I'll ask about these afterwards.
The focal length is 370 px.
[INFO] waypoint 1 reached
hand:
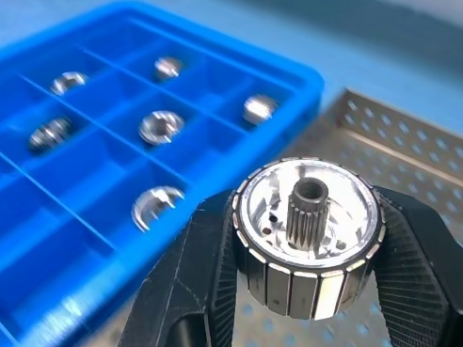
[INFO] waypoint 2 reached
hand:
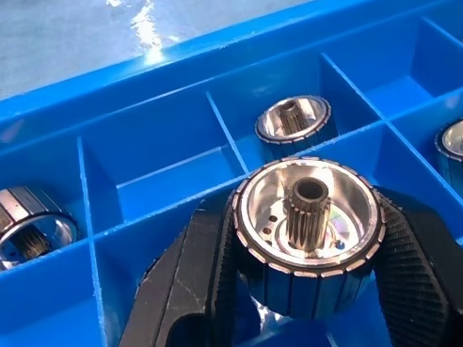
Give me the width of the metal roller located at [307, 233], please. about 3.2cm
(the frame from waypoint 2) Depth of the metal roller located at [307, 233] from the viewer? about 7.8cm
